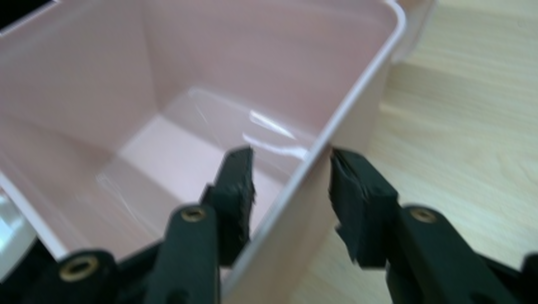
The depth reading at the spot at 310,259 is 18 centimetres.
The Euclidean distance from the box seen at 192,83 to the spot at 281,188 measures 16 centimetres.
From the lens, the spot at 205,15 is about 22 centimetres away.
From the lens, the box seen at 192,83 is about 30 centimetres away.
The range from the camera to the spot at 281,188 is 22 centimetres.
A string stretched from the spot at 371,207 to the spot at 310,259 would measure 13 centimetres.
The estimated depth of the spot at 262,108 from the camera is 26 centimetres.
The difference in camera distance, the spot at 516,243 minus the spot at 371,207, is 11 centimetres.
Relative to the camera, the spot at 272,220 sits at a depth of 7 centimetres.
